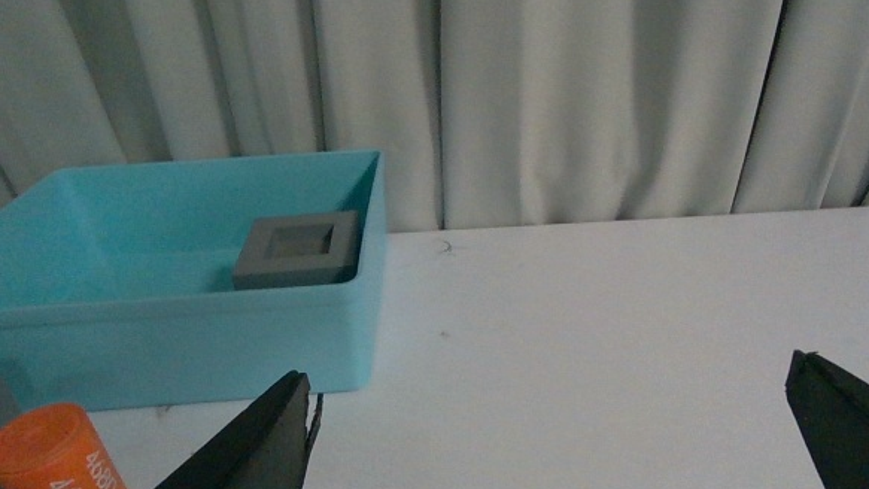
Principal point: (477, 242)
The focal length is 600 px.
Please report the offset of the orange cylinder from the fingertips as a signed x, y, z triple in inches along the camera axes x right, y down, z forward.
[-8.8, 4.0, 8.1]
